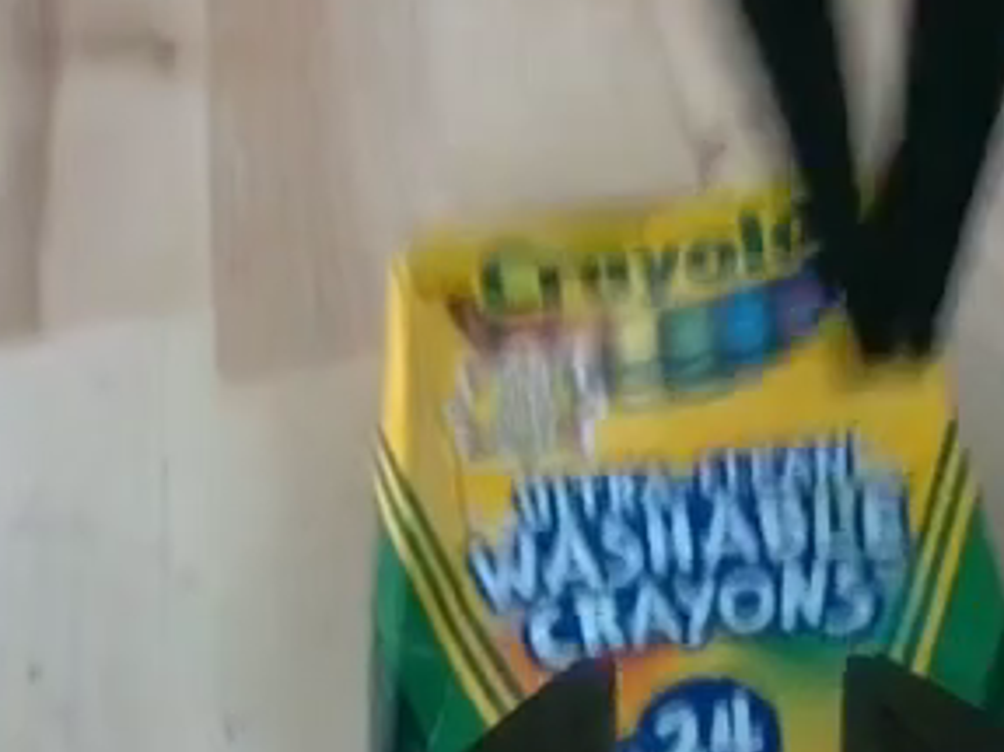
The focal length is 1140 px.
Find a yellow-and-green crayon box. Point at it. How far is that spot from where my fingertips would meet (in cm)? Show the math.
Where the fingertips would meet: at (737, 697), depth ≈ 11.0 cm
Yellow-and-green crayon box: at (680, 494), depth ≈ 13.6 cm
Ahead = object depth − fingertip depth = 13.6 − 11.0 = 2.6 cm
Right of the fingertips ≈ -0.4 cm
Down from the fingertips ≈ -2.0 cm
Total distance = √(ahead² + right² + down²) = √(2.6² + (-0.4)² + (-2.0)²) = 3.3 cm
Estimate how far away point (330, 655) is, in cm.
16.0
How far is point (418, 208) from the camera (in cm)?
20.7
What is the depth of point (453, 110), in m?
0.220
